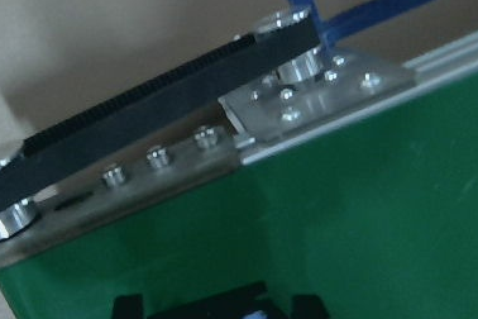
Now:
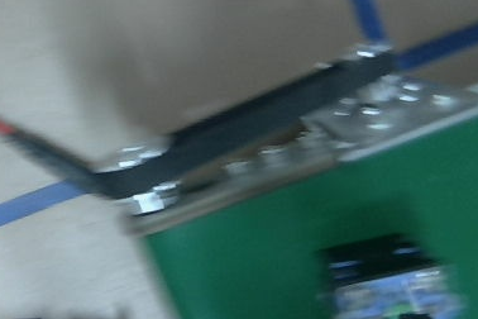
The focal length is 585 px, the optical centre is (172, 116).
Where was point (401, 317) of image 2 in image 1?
on the gripper
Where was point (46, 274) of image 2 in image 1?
out of view
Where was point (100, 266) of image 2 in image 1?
out of view
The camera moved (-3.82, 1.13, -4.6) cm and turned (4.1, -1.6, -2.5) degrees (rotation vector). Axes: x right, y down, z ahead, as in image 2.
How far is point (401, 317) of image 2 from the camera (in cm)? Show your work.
In image 1: it moves with the camera, so can't triangulate
Depth by eye: about 14.3 cm
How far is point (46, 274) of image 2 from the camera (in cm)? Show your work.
In image 1: out of view, so can't triangulate
Depth by eye: about 28.9 cm
